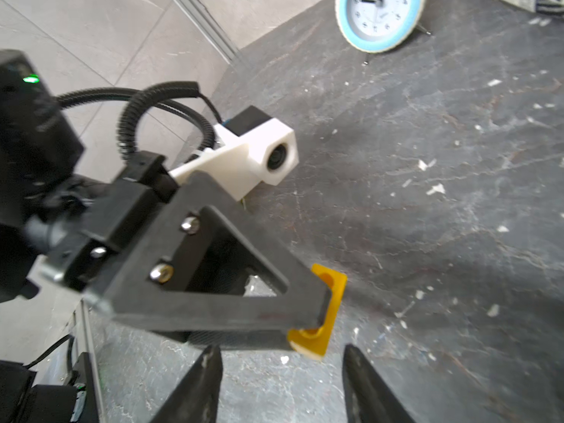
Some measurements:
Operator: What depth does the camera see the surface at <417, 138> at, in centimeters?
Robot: 21.2
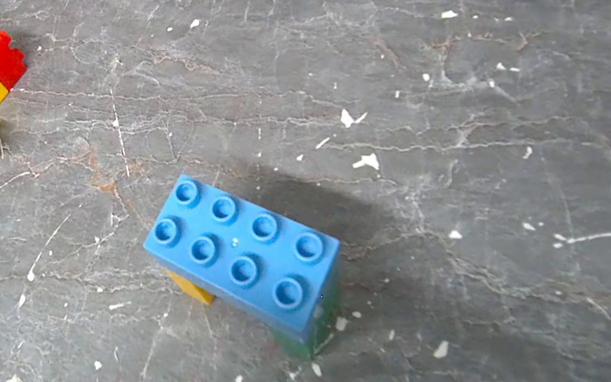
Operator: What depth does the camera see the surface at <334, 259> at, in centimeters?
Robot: 17.5
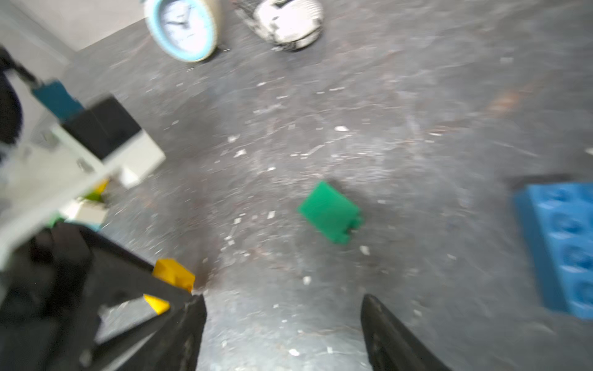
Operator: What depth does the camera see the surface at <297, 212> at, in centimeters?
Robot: 18.9
